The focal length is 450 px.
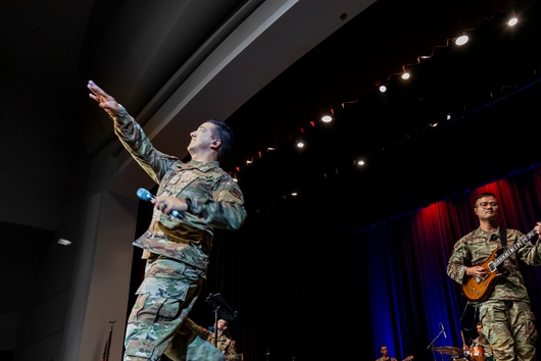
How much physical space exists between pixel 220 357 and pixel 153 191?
5245mm

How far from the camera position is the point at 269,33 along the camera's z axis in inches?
219

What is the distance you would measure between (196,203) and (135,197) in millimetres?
6740

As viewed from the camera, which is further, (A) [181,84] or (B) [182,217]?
(A) [181,84]

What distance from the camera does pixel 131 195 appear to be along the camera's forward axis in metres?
8.92

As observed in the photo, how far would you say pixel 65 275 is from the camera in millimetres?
8997

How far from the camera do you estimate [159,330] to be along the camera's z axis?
2.32 m

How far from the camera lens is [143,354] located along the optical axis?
2.26m

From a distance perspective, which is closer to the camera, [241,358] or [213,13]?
[213,13]

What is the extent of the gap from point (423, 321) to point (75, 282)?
740 centimetres

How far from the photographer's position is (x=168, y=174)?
9.78 ft

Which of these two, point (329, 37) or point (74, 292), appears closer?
point (329, 37)

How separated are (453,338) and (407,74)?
622cm

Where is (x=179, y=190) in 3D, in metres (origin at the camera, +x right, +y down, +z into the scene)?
(-0.53, 0.07, 2.73)

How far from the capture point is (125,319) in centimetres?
806

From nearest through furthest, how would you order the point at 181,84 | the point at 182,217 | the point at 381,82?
the point at 182,217 < the point at 381,82 < the point at 181,84

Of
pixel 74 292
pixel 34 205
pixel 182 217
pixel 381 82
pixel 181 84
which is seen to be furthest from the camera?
pixel 34 205

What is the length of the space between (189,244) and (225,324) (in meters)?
5.78

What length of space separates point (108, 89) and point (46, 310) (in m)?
4.67

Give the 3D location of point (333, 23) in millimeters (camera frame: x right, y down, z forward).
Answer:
(744, -1780, 5382)

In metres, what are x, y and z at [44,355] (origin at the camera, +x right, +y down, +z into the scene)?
(-4.31, 3.39, 8.79)

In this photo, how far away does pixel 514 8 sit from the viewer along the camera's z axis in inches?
210

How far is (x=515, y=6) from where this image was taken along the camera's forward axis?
530 cm
